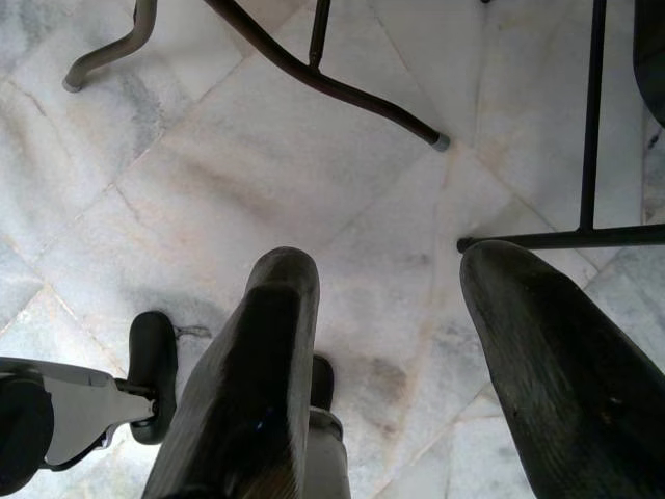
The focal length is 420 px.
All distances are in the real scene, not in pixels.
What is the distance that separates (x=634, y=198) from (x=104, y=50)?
32.65 inches

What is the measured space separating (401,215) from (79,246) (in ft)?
1.717

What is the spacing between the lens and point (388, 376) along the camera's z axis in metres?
0.638

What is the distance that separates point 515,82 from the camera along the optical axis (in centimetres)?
66.5

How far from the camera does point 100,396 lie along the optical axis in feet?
1.409

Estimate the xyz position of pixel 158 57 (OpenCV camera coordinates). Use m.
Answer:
(-0.291, -0.314, 0.700)

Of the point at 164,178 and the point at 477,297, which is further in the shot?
the point at 164,178

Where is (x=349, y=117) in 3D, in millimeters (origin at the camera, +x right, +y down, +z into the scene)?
(29, -203, 672)

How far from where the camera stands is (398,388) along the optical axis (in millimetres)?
635

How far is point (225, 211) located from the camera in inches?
26.39

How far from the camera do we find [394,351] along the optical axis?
640mm

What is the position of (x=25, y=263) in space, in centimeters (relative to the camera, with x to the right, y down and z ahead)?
(-50.2, 3.1, 68.3)

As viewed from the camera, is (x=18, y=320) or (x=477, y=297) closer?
(x=477, y=297)

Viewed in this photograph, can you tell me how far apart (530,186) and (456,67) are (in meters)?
0.225

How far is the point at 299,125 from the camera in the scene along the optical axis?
67.5 centimetres

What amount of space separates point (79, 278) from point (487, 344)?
734mm

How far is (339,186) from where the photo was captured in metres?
0.665

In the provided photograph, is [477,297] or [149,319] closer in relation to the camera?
[477,297]

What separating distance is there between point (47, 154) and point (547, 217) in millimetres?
821

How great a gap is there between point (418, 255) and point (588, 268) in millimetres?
262

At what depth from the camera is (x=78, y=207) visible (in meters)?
0.687
